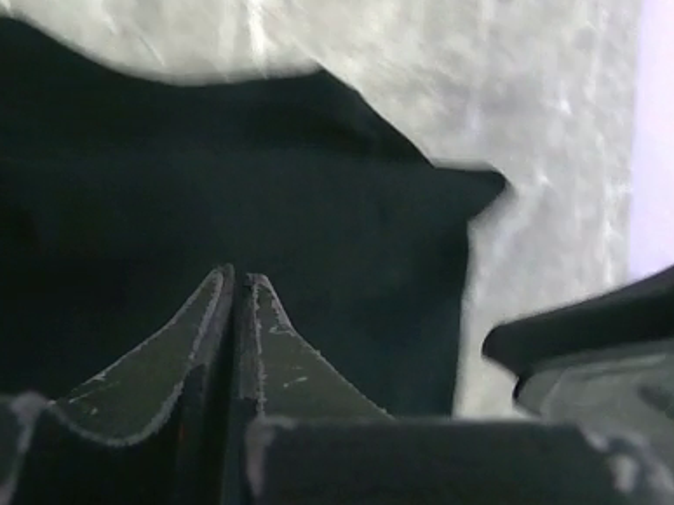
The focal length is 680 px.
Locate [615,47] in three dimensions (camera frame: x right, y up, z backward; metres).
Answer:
(0.246, 0.183, -0.620)

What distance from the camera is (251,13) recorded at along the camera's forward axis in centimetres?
24.9

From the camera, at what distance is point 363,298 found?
1.001 feet

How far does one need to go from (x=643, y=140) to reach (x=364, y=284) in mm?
536

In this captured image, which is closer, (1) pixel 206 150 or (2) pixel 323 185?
(1) pixel 206 150

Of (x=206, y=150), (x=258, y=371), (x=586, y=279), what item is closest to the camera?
(x=258, y=371)

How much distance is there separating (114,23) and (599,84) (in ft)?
1.622

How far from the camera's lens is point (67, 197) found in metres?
0.184

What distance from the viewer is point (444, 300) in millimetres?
358

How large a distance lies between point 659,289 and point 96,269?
0.184 m

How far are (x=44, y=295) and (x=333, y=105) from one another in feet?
0.477

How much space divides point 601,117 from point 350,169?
0.403 m

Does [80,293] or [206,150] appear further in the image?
[206,150]

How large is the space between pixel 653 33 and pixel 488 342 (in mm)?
591

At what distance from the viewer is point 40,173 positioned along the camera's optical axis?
0.583 feet

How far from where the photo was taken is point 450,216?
341 millimetres

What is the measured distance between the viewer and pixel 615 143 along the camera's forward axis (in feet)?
2.127

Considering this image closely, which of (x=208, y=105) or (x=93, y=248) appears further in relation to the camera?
(x=208, y=105)

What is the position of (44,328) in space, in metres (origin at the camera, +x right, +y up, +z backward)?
(-0.084, -0.022, -0.189)

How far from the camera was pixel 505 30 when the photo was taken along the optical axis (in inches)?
16.95

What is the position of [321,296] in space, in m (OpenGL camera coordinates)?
(-0.007, -0.018, -0.283)

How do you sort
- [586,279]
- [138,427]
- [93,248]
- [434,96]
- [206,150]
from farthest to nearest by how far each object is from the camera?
[586,279] > [434,96] > [206,150] > [93,248] > [138,427]

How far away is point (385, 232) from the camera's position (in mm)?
306
